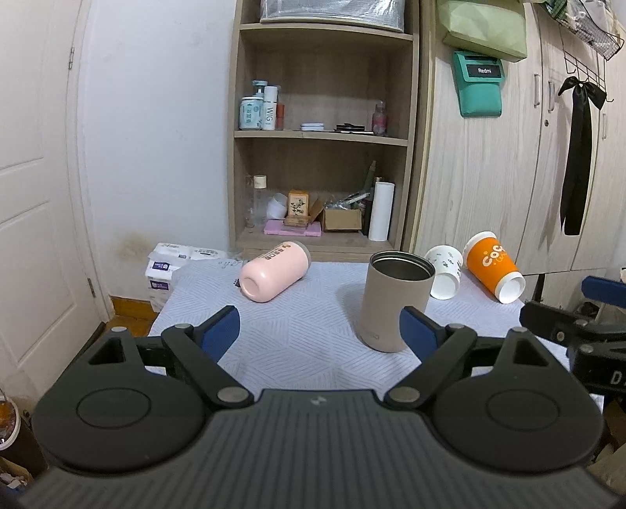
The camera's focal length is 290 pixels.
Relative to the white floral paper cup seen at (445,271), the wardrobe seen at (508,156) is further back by 245 mm.
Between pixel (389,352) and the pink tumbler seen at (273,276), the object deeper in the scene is the pink tumbler seen at (273,276).
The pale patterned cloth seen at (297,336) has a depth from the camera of 346 mm.
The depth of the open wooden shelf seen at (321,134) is 720 mm.
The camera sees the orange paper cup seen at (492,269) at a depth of 444 mm.
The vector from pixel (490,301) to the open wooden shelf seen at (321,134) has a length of 558 mm.
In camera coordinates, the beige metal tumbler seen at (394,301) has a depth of 293 mm.
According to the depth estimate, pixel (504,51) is 468 mm from the camera.
